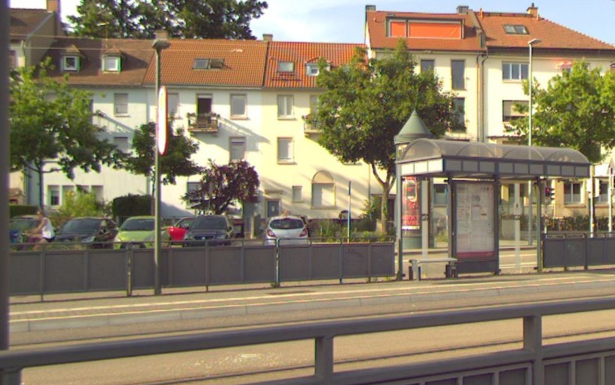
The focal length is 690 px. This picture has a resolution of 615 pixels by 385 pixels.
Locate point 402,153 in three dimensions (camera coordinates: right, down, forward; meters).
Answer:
(2.10, -0.83, 14.93)

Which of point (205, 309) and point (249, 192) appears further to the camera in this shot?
point (249, 192)

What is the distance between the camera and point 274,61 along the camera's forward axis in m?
50.6

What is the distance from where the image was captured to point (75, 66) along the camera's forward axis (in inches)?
1965

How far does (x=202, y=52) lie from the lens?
169 feet

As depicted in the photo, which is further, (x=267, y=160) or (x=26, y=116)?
(x=267, y=160)

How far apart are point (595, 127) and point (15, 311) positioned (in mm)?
35692

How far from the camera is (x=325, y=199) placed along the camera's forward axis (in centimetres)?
4884

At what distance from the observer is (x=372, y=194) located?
4840 cm

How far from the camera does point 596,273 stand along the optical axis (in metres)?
14.2

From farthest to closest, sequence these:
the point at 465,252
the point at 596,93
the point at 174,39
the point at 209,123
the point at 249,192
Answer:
1. the point at 174,39
2. the point at 209,123
3. the point at 249,192
4. the point at 596,93
5. the point at 465,252

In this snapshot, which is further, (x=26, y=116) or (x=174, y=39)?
(x=174, y=39)

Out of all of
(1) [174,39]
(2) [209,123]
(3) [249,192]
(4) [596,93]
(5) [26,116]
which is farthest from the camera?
(1) [174,39]

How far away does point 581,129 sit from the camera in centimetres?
3789

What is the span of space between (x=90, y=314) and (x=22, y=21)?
45825mm

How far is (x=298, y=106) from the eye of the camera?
4891cm

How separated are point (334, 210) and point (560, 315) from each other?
39.1 meters

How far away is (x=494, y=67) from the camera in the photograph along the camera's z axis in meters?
48.5

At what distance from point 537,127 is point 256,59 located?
21.3 m

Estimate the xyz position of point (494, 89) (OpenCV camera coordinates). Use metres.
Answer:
(13.58, -7.16, 48.47)

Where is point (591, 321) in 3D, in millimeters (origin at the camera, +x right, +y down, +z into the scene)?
(3922, 1716, 9055)

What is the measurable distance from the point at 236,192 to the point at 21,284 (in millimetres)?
30443

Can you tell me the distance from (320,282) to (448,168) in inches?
172
